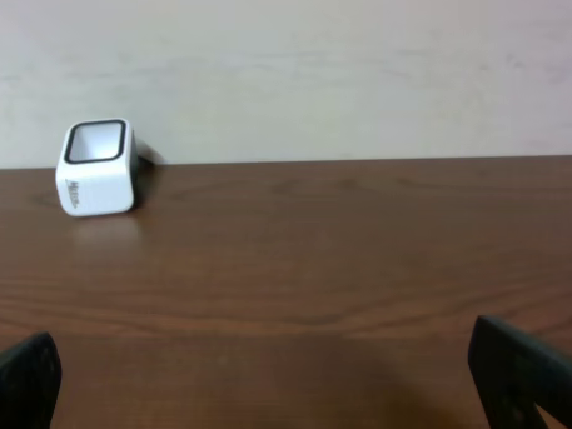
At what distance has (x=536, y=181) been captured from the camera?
528 millimetres

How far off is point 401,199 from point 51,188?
1.525 feet

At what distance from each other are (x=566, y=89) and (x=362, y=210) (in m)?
0.316

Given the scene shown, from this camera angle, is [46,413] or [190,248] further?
[190,248]

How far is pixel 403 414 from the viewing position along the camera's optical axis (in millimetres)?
260

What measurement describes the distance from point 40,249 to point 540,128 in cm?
64.0

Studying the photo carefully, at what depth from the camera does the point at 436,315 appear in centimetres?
33.4

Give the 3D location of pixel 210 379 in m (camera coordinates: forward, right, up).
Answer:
(0.280, -0.053, -0.116)

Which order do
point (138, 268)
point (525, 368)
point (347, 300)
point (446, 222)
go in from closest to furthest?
point (525, 368) → point (347, 300) → point (138, 268) → point (446, 222)

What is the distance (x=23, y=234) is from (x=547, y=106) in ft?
2.196

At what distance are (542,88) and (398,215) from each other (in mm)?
268

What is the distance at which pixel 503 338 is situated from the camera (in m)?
0.088

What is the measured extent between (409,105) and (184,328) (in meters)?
0.411

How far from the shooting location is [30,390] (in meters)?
0.080

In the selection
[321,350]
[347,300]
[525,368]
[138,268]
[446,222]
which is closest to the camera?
[525,368]

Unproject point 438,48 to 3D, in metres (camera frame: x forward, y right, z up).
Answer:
(0.514, 0.187, 0.205)

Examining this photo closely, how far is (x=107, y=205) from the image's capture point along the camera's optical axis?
464 millimetres

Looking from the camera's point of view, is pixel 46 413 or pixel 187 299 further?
pixel 187 299

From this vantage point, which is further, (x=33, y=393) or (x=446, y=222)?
(x=446, y=222)

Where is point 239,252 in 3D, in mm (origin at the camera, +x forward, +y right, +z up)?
(409, -48, -38)

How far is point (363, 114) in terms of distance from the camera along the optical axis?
21.95 inches

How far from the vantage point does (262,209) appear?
48.0 cm

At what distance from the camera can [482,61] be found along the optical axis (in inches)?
20.55
